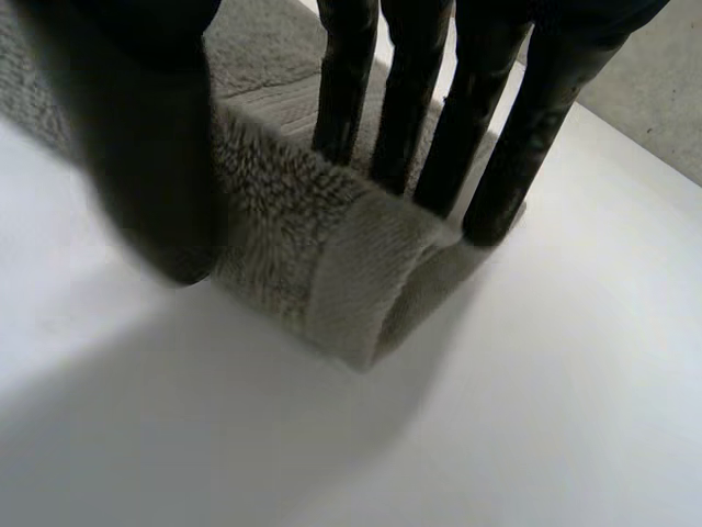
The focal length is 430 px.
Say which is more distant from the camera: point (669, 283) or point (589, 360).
point (669, 283)
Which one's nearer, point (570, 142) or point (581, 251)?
point (581, 251)
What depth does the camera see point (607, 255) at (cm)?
32.5
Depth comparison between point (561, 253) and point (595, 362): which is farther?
point (561, 253)
